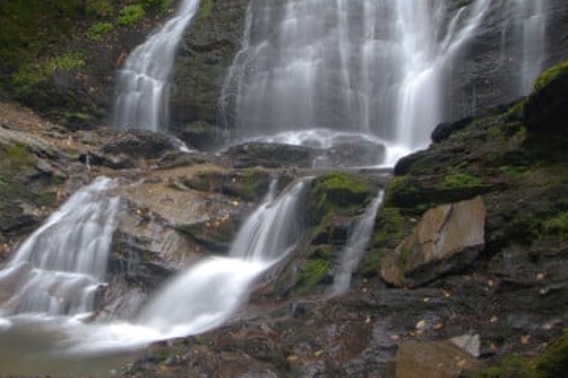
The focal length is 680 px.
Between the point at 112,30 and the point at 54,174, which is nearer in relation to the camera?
the point at 54,174

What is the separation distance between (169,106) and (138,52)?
6.45ft

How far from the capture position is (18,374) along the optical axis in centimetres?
650

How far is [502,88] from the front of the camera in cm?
1258

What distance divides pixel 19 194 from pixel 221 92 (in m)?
5.98

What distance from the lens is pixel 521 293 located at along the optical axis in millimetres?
6036

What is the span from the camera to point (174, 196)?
34.2 ft

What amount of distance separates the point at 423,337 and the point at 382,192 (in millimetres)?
3154

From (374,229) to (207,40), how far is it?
9.00 metres

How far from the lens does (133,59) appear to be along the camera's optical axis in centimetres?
1573

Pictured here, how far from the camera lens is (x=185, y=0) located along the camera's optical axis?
671 inches

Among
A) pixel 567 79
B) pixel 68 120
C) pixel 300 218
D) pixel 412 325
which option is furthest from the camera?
pixel 68 120

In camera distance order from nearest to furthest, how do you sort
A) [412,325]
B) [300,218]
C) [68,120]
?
[412,325] → [300,218] → [68,120]

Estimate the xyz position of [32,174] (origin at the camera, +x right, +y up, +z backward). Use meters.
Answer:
(-4.09, 0.24, -10.49)

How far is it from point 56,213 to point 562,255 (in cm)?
701

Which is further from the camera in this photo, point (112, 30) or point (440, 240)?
point (112, 30)

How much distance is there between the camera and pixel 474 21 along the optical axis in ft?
44.7

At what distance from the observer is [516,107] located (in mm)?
8686

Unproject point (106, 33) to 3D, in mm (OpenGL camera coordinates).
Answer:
(-4454, 3898, -16382)

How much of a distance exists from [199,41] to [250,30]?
3.96 ft

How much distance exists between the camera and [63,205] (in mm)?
10223

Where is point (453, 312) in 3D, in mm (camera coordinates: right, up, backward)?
(1451, -1082, -6234)

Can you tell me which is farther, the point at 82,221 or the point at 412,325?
the point at 82,221
